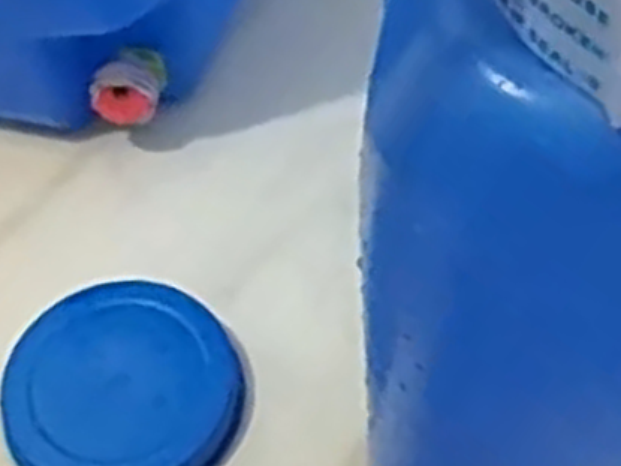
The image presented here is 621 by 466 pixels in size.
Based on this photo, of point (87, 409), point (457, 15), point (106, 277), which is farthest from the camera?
point (106, 277)

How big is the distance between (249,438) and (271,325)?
2.51 inches

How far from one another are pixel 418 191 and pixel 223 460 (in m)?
0.341

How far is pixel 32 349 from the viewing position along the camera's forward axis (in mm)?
623

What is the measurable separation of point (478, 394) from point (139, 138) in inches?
16.53

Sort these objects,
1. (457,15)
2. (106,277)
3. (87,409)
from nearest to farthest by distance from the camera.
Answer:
(457,15) → (87,409) → (106,277)

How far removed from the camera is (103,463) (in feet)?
1.957

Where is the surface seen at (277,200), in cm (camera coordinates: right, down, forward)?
(-1.9, -1.9, 68.8)

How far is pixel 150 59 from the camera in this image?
70.0cm

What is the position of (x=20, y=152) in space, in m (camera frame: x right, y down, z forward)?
(-0.177, -0.049, 0.725)

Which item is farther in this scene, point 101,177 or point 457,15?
point 101,177

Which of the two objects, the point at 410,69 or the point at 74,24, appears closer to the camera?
the point at 410,69

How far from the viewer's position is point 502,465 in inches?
15.41

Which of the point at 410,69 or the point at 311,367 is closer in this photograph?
the point at 410,69

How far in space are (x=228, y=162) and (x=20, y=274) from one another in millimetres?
137

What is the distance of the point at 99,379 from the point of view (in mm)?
614

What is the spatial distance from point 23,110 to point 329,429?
0.272m

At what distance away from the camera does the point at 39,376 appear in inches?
24.23

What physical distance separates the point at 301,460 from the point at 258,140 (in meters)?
0.204

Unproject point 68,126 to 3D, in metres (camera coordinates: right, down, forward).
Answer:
(-0.148, -0.065, 0.725)

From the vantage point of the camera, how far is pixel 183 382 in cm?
60.9

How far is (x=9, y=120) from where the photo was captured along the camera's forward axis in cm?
72.8

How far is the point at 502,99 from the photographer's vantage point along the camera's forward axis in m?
0.264
